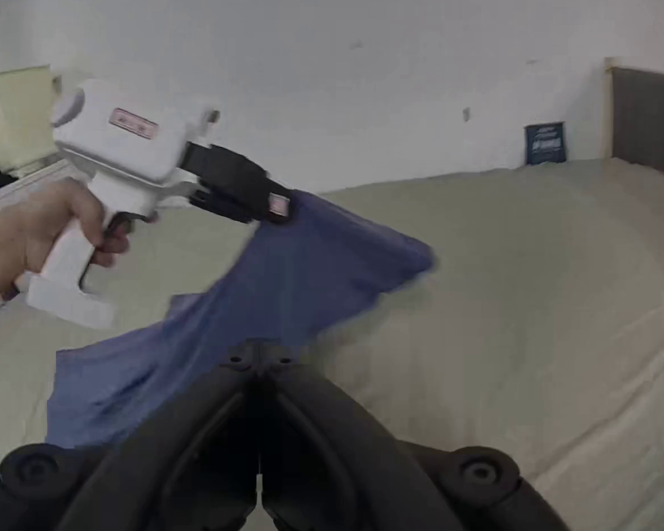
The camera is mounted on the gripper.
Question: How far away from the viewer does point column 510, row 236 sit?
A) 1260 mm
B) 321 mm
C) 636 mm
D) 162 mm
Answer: C) 636 mm

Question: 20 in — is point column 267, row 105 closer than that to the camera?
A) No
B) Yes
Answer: A) No

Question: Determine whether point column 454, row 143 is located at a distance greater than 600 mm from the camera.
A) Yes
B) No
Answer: A) Yes

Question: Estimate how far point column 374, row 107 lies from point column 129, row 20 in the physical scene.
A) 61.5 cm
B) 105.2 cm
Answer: B) 105.2 cm

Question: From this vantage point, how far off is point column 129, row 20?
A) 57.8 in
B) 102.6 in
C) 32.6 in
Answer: C) 32.6 in

